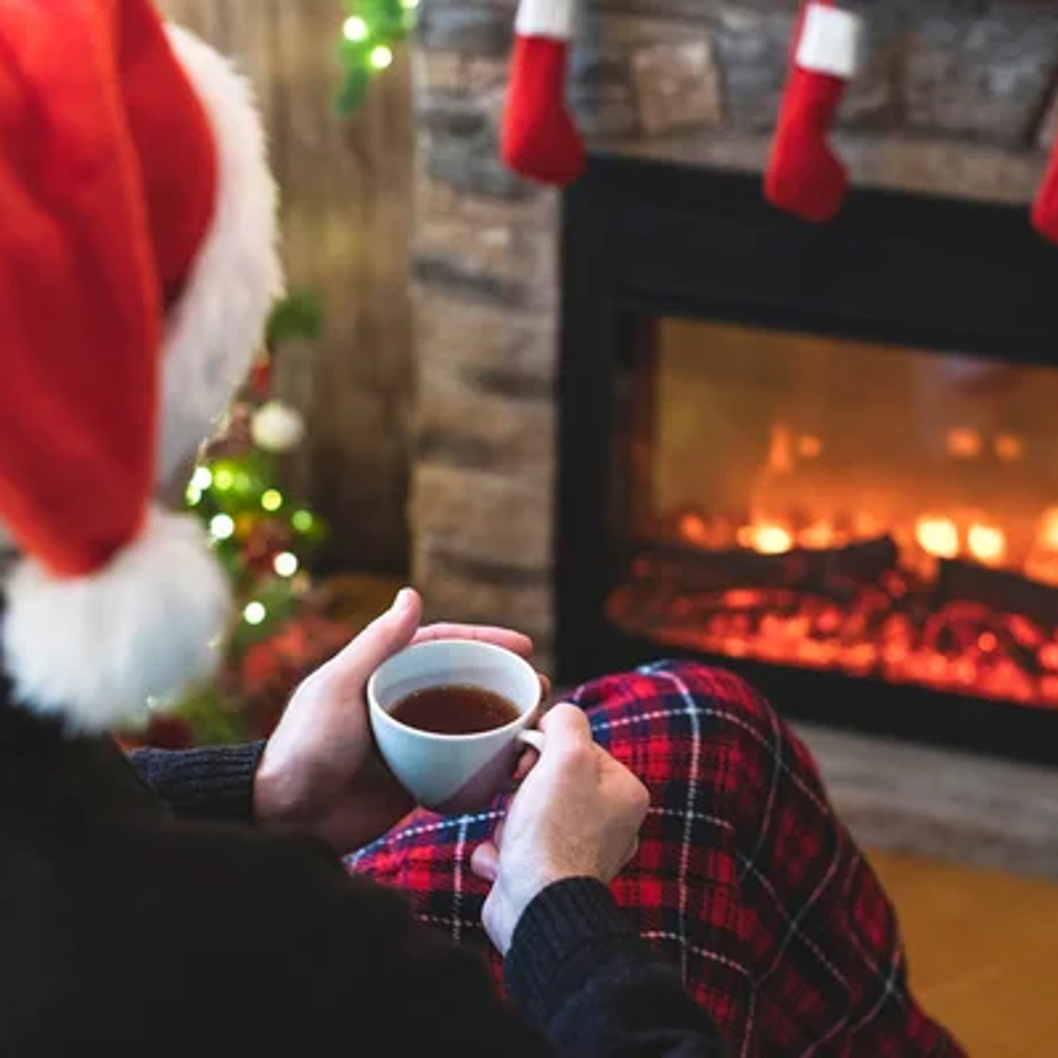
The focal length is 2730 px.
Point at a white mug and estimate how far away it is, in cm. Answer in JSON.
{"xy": [453, 755], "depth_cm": 132.4}
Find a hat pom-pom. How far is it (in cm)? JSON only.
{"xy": [117, 628], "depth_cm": 106.2}
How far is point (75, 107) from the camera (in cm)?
104.8
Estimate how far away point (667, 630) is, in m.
2.445
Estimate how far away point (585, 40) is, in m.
2.097
